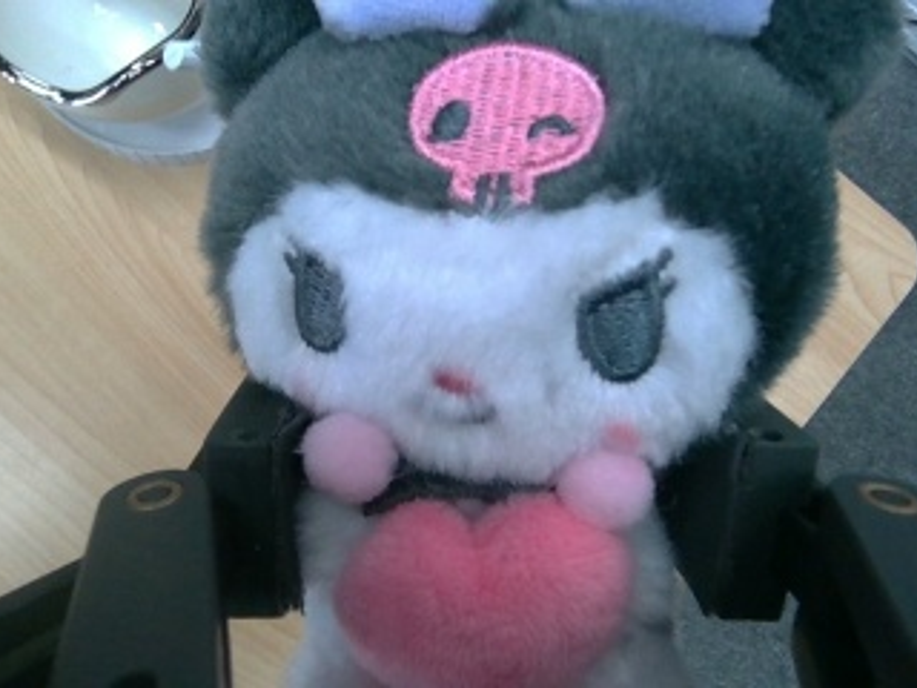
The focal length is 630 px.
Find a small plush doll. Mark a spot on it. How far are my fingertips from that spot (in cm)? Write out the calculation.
Where the fingertips would meet: pixel (472, 379), depth ≈ 11.2 cm
Small plush doll: pixel (522, 210), depth ≈ 6.4 cm
Forward = object depth − fingertip depth = 6.4 − 11.2 = -4.8 cm
Right of the fingertips ≈ 0.1 cm
Down from the fingertips ≈ -2.0 cm
Straight-line distance = √(forward² + right² + down²) = √((-4.8)² + 0.1² + (-2.0)²) = 5.2 cm
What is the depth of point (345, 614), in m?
0.070
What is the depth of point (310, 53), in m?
0.067
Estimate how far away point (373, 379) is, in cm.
7.2
